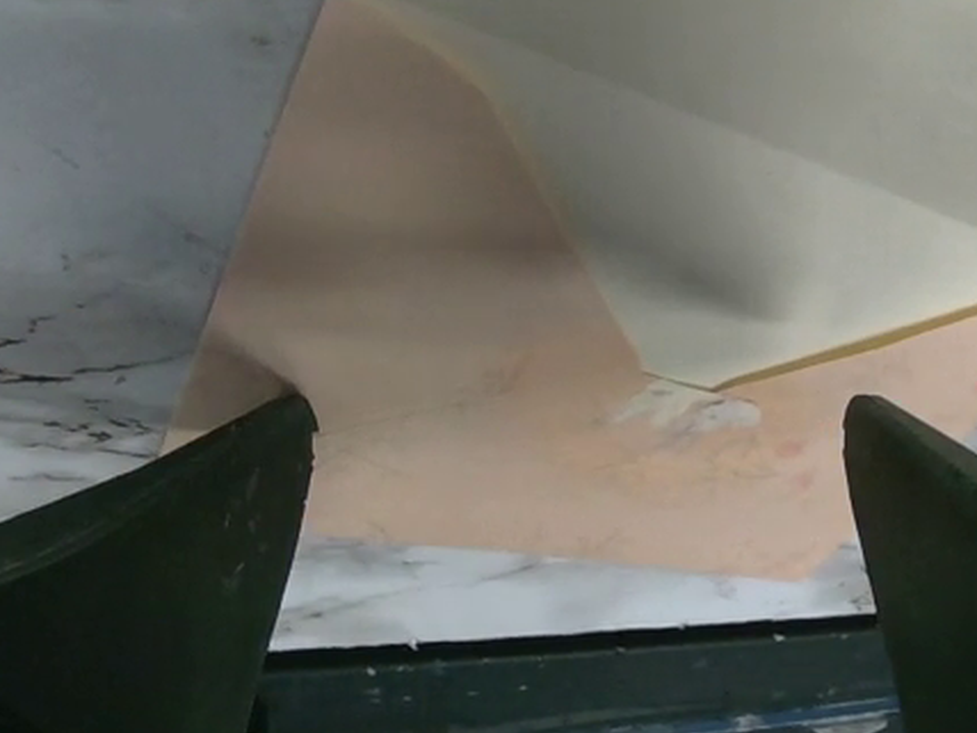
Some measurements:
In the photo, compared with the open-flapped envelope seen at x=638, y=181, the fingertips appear lower.
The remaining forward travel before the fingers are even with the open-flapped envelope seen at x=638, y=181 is 1.6 centimetres.
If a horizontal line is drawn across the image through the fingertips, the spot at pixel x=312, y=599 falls below it.
